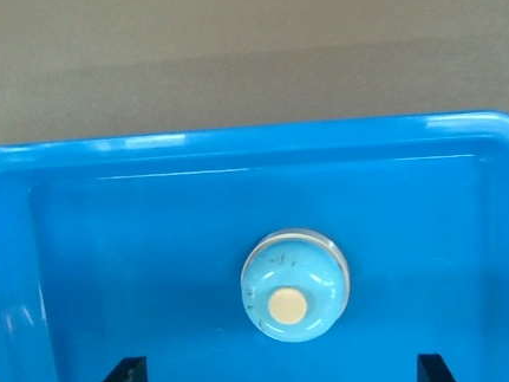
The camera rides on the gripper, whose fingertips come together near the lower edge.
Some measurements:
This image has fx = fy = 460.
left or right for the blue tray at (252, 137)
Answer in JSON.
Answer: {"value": "left"}
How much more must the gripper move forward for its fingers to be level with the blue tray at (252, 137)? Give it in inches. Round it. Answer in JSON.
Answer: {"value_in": 3}
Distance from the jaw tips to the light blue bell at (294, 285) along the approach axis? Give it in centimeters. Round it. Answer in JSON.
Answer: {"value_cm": 8}
